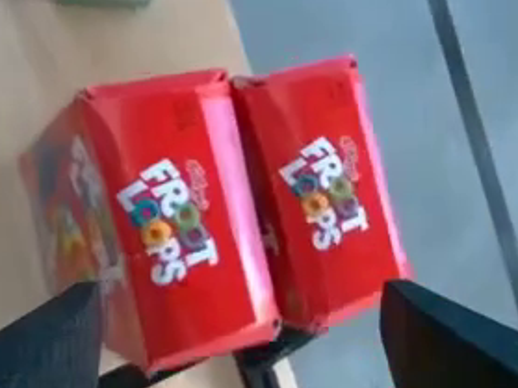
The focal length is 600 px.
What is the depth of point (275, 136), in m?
0.167
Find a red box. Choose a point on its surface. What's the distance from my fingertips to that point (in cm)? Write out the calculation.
Where the fingertips would meet: pixel (250, 305), depth ~ 10.9 cm
Red box: pixel (132, 166), depth ~ 14.9 cm
Forward = object depth - fingertip depth = 14.9 - 10.9 = 4.0 cm
Right of the fingertips ~ -2.5 cm
Down from the fingertips ~ -2.8 cm
Total distance = sqrt(forward**2 + right**2 + down**2) = sqrt(4.0**2 + (-2.5)**2 + (-2.8)**2) = 5.5 cm
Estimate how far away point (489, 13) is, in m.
1.870
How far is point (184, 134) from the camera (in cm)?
15.5
